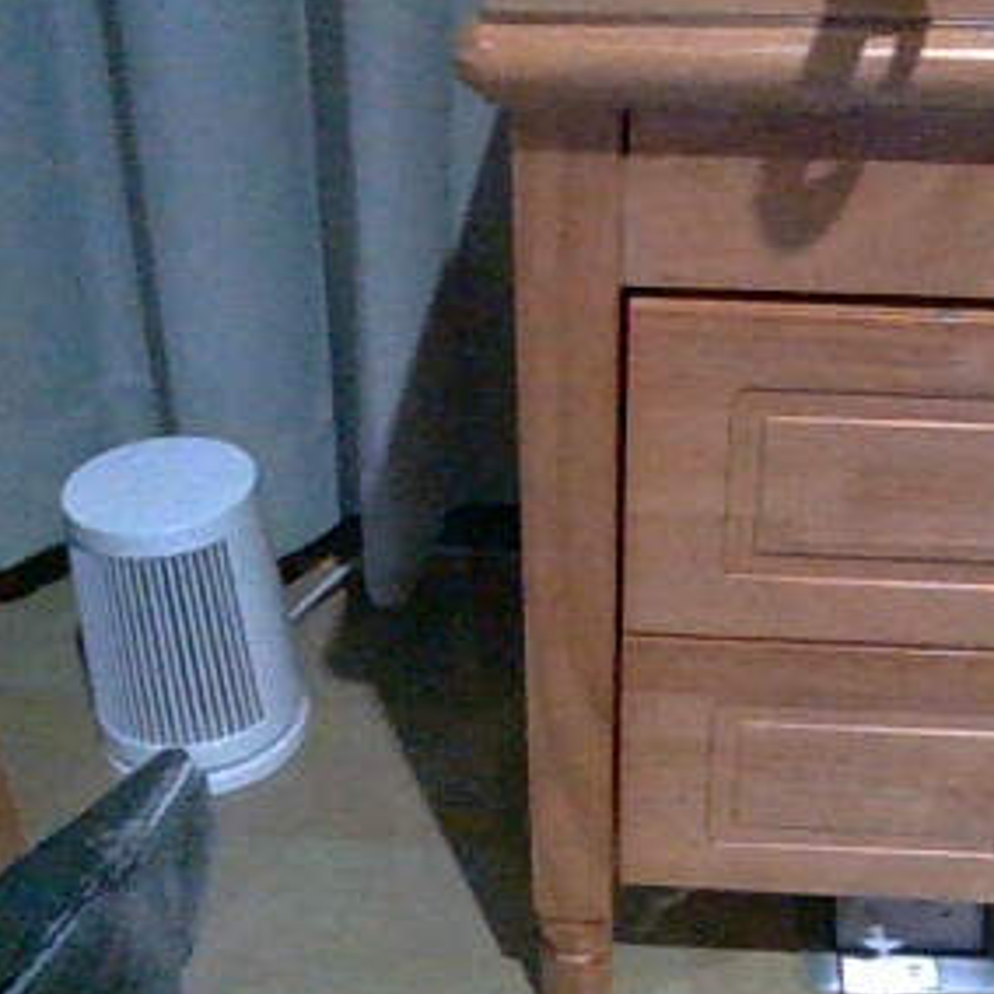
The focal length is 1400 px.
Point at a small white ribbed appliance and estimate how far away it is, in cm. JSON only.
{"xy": [187, 631], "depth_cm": 83.0}
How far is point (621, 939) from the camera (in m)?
0.750
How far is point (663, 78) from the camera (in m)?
0.406
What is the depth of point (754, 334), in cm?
46.4
